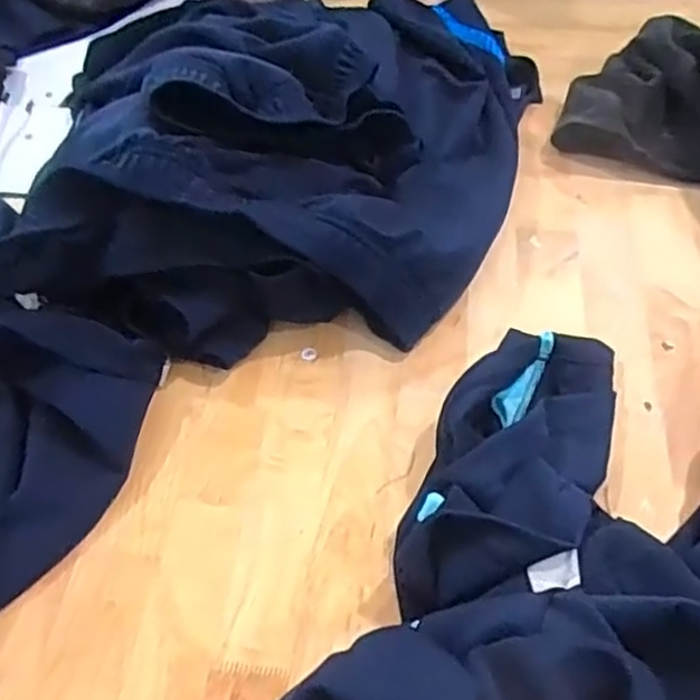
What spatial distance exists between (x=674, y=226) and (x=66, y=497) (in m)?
0.550

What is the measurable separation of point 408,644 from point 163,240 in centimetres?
34.2

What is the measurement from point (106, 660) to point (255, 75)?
0.422m

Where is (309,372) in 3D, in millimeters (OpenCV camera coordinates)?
(-32, 18, 582)

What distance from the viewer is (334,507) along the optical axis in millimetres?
507

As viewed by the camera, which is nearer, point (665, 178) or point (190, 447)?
point (190, 447)

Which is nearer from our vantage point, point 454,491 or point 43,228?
point 454,491

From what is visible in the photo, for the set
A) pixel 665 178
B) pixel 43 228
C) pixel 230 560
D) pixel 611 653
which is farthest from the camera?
pixel 665 178

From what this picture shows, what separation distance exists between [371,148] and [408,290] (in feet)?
0.459

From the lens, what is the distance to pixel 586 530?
424 mm

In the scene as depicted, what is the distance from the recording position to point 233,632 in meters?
0.459

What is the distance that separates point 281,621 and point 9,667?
0.165 m

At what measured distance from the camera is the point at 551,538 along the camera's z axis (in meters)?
0.422

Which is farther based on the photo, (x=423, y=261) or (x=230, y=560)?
(x=423, y=261)

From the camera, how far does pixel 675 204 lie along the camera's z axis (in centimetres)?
66.9

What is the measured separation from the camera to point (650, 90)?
0.720m

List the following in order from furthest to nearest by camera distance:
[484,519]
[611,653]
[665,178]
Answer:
[665,178], [484,519], [611,653]

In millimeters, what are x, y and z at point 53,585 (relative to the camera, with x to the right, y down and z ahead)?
(-193, 153, 483)

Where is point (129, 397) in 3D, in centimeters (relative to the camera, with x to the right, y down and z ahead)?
(-16.6, 3.6, 55.3)

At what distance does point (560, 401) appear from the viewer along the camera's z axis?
52.9 cm

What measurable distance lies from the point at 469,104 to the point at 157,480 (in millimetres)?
471

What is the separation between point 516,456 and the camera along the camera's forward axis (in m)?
0.479

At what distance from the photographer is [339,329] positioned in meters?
0.603
